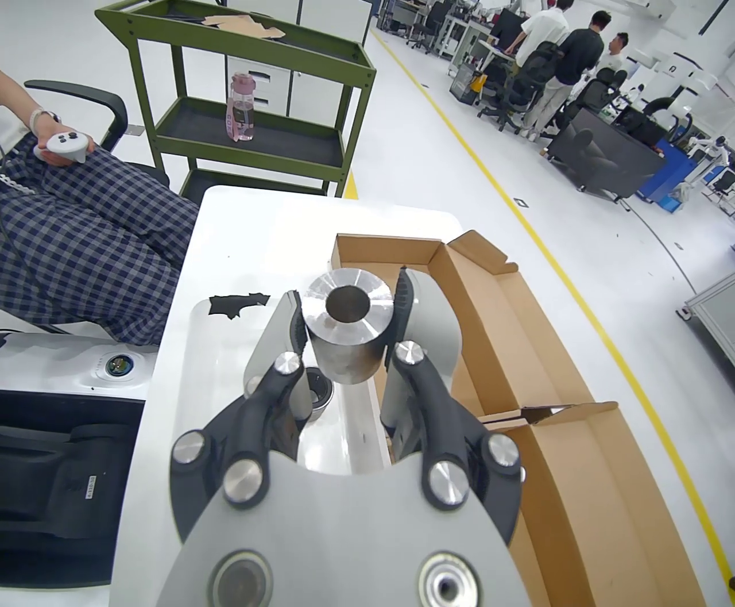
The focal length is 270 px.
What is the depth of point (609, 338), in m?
1.412
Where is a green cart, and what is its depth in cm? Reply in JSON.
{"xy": [241, 50], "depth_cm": 66.5}
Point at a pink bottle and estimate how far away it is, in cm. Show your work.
Location: (241, 107)
Opposite edges: (238, 141), (241, 73)
Size in the image = sqrt((241 - 238)^2 + (141 - 73)^2) = 68 px
Real size: about 22.1 cm
Depth = focal length * real size / size in the image = 270 * 22.1 / 68 = 87.8 cm
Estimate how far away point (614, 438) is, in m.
0.412
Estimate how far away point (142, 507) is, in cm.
25.9
